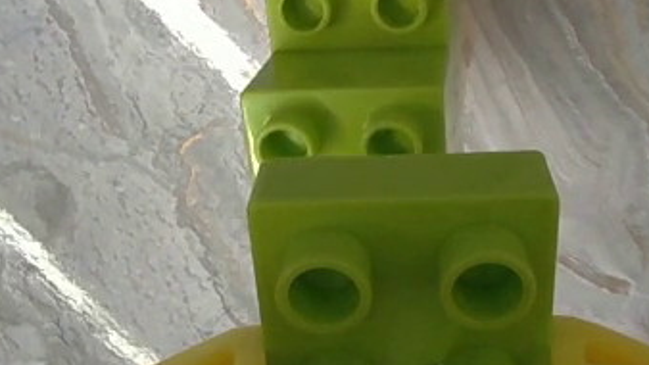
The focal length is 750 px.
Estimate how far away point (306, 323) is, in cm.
7.4
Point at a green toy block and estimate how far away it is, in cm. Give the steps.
Position in the image: (404, 267)
Edge pixels: (265, 344), (548, 344)
Apparent size = 548 - 265 = 283 px
True size ≈ 3.0 cm
Distance from the camera = focal length * true size / apparent size = 750 * 3.0 / 283 = 8.0 cm
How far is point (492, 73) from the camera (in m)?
0.210
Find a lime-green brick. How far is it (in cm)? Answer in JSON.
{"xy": [340, 104], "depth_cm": 11.9}
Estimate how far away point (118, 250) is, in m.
0.245
